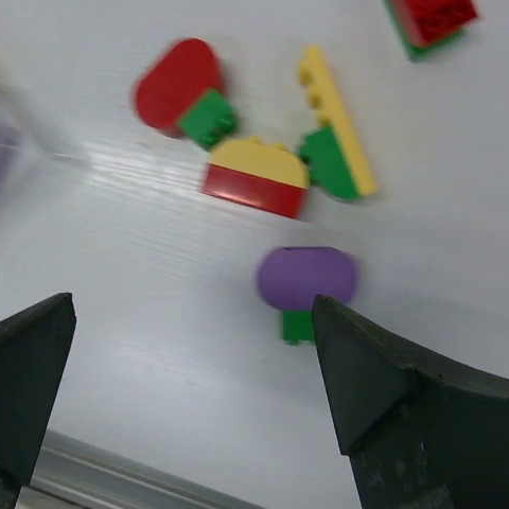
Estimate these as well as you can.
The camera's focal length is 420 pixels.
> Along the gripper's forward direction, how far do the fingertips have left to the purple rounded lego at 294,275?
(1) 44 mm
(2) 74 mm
2
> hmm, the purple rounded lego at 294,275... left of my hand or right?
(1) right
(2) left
1
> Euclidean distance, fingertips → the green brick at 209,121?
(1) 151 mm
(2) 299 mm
1
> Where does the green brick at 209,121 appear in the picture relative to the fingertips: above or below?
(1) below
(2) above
2
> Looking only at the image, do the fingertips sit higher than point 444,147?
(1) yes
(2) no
2
